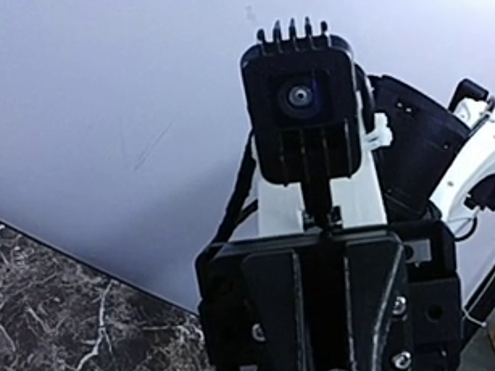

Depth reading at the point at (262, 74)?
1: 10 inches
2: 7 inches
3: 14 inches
2
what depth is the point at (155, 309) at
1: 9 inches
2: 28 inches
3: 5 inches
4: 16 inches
2
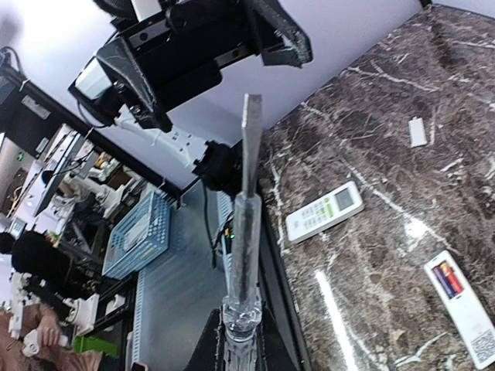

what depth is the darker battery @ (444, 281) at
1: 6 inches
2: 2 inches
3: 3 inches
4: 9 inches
4
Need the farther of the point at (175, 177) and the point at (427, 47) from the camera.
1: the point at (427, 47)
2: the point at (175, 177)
2
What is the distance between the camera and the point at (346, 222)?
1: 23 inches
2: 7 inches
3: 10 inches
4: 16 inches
4
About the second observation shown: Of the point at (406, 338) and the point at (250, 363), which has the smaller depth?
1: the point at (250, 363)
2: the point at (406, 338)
1
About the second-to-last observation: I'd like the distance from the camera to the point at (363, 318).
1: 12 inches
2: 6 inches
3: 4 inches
2
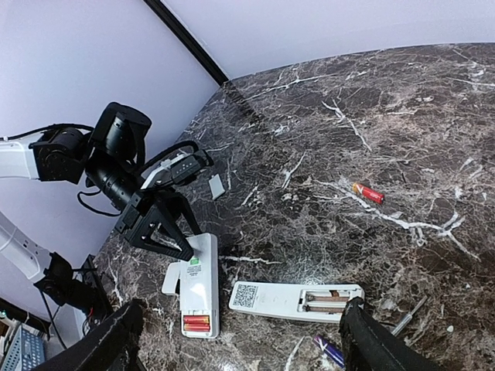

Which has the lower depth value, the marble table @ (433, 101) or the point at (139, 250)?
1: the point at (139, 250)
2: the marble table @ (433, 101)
2
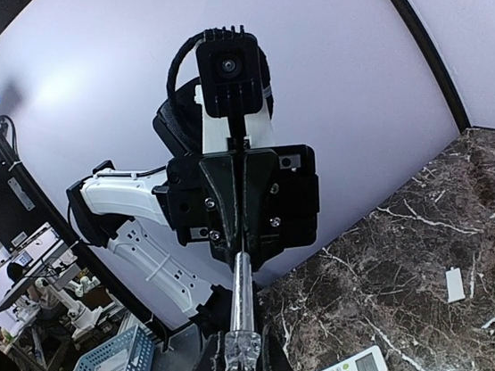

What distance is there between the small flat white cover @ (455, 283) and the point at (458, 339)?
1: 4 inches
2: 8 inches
1
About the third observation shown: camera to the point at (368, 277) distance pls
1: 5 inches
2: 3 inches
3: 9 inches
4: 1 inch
3
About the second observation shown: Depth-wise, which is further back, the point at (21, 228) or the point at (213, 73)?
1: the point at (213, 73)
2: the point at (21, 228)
2
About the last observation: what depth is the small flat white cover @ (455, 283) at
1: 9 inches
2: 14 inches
2
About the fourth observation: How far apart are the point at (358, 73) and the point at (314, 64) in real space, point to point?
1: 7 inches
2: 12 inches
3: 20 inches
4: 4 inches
4
